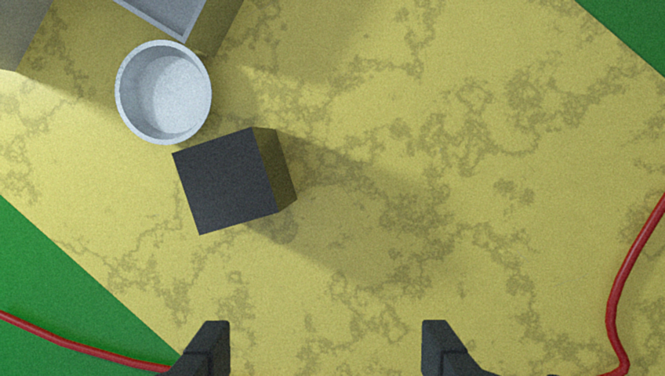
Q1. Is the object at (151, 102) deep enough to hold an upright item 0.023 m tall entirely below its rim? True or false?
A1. False.

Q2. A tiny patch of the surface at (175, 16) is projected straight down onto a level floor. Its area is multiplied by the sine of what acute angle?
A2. Roughly 90 degrees.

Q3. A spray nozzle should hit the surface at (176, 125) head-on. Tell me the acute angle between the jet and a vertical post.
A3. Roughly 0 degrees.

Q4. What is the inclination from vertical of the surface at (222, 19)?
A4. Roughly 0 degrees.

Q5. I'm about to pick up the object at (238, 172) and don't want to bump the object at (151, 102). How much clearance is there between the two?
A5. Roughly 0.010 m.

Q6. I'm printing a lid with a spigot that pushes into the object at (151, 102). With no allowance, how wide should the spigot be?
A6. Roughly 0.058 m.

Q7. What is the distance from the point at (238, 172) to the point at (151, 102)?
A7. Roughly 0.096 m.

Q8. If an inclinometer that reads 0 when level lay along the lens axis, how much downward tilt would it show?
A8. Roughly 80 degrees.

